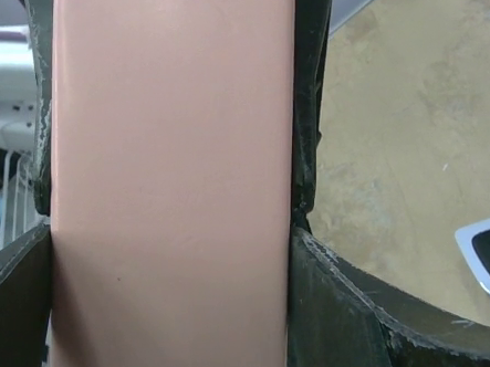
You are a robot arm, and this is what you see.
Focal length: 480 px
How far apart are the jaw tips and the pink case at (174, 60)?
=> ~6.2 cm.
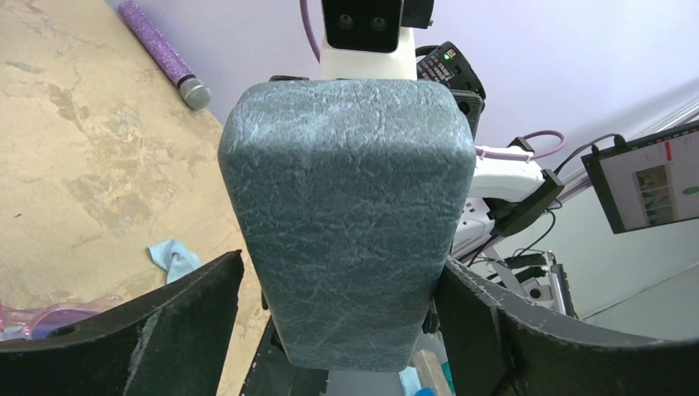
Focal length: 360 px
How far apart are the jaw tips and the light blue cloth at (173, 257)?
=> ~34.8 cm.
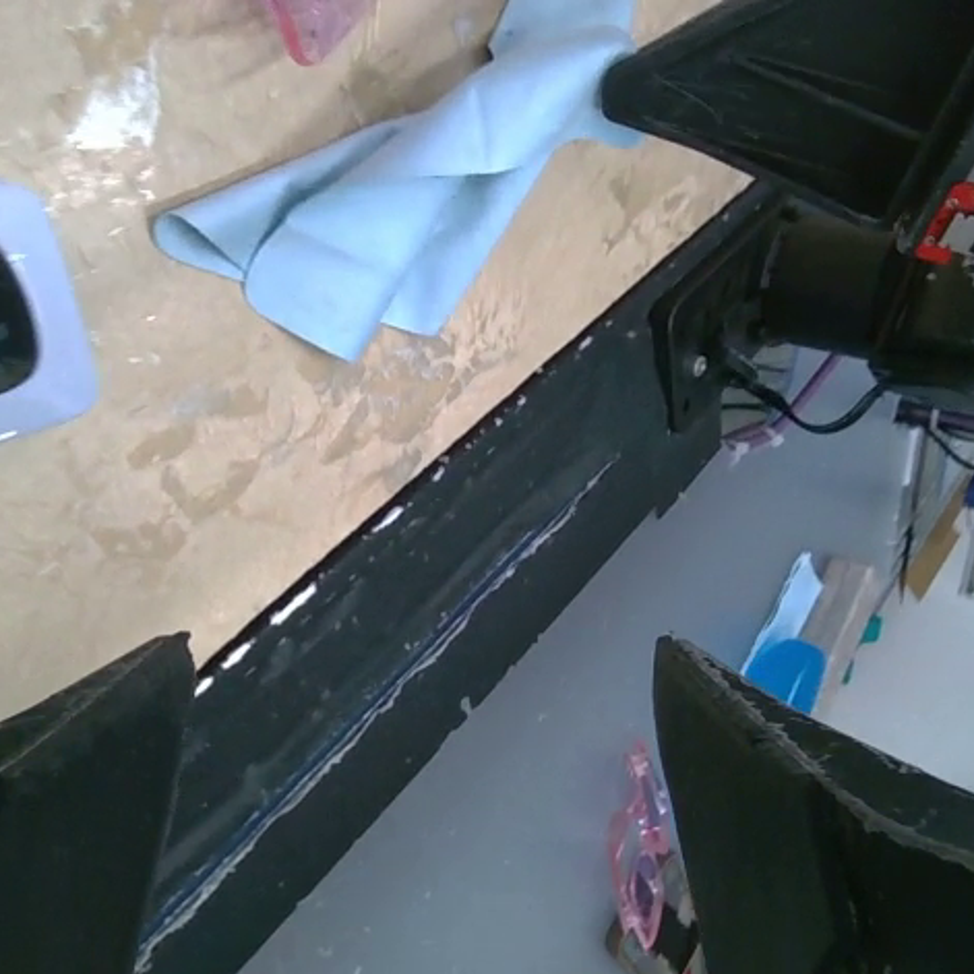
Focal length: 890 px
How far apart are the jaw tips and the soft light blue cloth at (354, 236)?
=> ~13.0 cm.
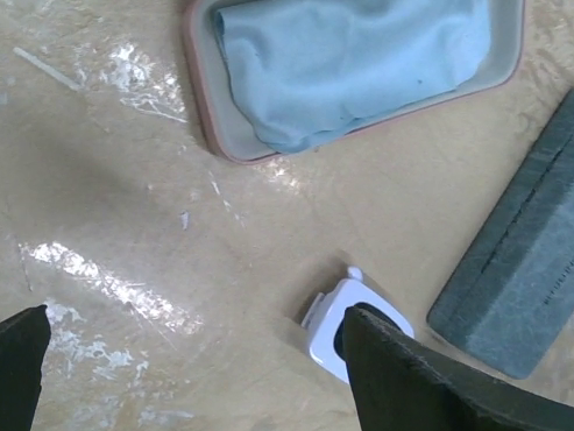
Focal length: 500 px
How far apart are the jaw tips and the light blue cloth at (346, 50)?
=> ~13.1 cm.
